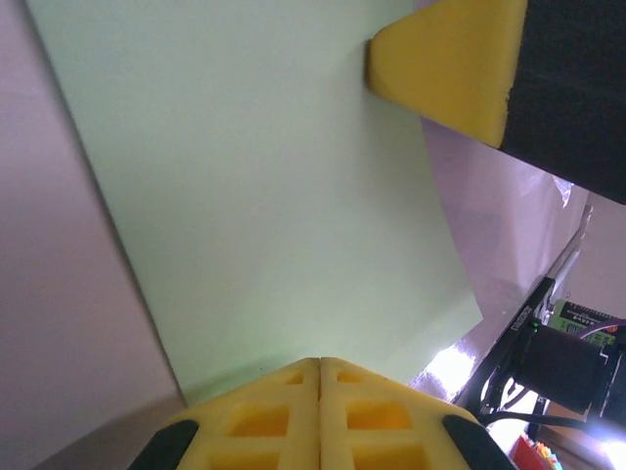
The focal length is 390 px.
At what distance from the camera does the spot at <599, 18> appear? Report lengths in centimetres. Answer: 7.3 centimetres.
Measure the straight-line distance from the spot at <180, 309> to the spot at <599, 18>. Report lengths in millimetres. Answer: 101 millimetres.
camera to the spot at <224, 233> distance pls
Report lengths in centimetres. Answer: 8.4 centimetres.
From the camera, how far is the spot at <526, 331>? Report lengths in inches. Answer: 13.7 inches.
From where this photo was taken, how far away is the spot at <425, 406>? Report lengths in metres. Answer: 0.067 metres.
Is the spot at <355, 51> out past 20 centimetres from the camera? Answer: Nope.
